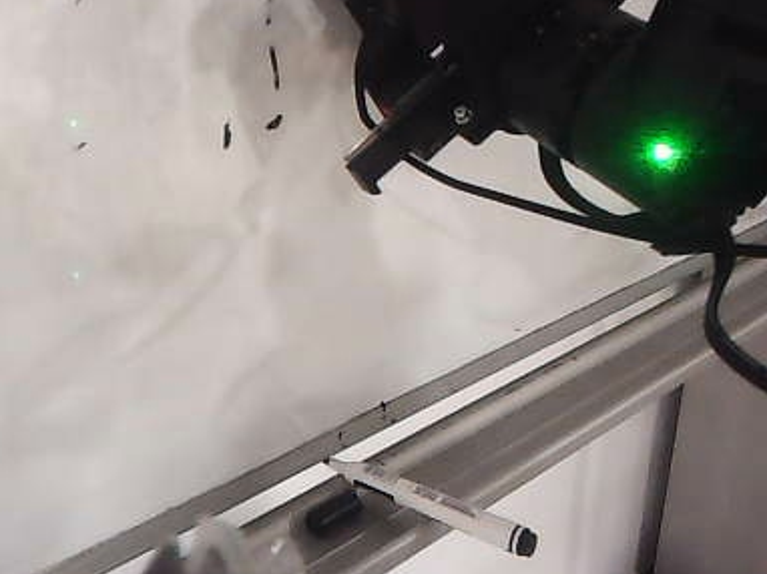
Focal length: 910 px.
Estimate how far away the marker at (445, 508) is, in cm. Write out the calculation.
True span: about 12.3 cm
Edge pixels: (332, 460), (535, 547)
Span in the image = sqrt((535 - 332)^2 + (547 - 460)^2) = 221 px
Distance from the camera = focal length * true span / span in the image = 910 * 12.3 / 221 = 50.6 cm
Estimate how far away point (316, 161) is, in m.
0.473
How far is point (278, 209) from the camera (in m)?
0.468
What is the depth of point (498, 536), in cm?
47.9
